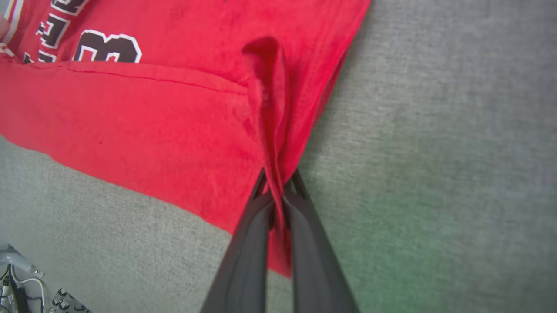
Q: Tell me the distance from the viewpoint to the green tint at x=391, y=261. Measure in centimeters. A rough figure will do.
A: 9 centimeters
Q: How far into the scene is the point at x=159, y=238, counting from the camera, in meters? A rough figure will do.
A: 0.13 meters
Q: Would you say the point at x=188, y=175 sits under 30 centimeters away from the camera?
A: yes
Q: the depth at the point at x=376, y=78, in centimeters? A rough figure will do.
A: 10 centimeters
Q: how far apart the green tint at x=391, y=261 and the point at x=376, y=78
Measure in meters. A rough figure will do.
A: 0.08 meters
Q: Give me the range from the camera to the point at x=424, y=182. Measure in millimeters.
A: 90 millimeters
